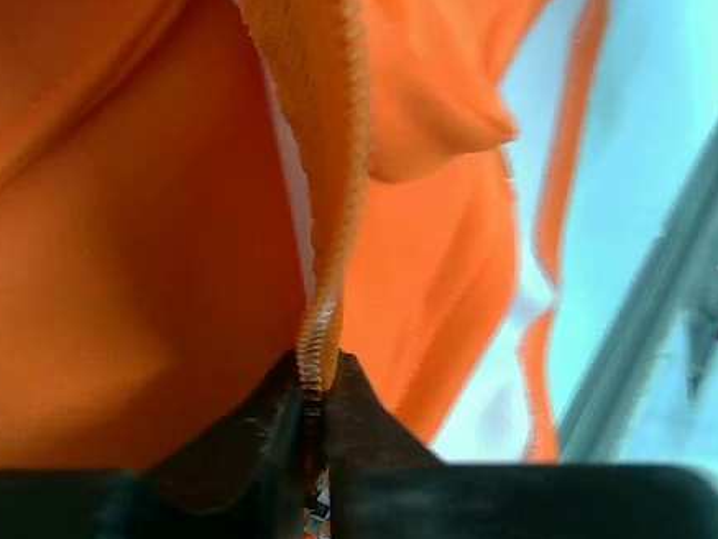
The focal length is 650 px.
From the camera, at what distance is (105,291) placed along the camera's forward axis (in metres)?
0.125

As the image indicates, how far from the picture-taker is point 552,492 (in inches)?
1.33

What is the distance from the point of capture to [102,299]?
0.407ft

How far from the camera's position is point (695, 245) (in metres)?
0.539

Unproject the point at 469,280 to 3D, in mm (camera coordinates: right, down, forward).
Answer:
(35, 4, 206)

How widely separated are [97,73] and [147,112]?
1.3 cm

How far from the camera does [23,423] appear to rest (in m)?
0.114

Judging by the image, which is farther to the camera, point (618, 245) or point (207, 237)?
point (618, 245)

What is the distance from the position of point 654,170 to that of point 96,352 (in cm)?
39.4

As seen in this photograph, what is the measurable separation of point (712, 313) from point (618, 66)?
0.305m

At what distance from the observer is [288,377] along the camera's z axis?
12.5 cm

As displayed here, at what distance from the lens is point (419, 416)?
0.193m

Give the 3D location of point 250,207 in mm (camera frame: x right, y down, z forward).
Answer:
(-24, -14, 143)

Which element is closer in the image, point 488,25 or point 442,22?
point 442,22

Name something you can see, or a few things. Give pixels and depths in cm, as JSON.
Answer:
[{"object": "zipper", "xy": [339, 137], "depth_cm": 12.5}]

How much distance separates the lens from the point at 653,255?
0.447 m

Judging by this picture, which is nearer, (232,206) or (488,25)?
(232,206)

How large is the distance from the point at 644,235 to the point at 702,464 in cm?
34.3
